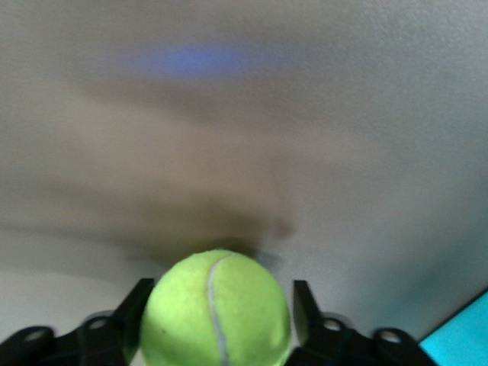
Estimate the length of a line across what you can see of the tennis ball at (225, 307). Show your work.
True size: about 6.1 cm
Opposite edges: (146, 307), (287, 307)
Size in pixels = 287 - 146 = 141 px
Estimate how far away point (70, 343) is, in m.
0.105
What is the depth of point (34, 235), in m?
0.134
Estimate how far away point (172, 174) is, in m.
0.121
